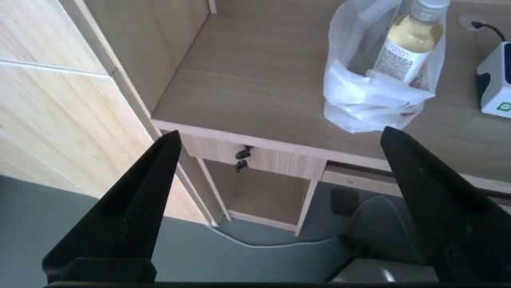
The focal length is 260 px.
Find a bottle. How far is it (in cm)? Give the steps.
Position in the image: (416, 32)
Edges: (392, 26), (435, 45)
Size in the image = sqrt((435 - 392)**2 + (45 - 26)**2) = 47 px
Physical size ~ 6.2 cm
Depth = focal length * physical size / size in the image = 260 * 6.2 / 47 = 34.3 cm
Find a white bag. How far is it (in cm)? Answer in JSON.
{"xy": [373, 102], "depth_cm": 39.2}
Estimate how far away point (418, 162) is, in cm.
10.3
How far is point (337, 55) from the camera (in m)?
0.407
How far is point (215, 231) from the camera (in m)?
1.093
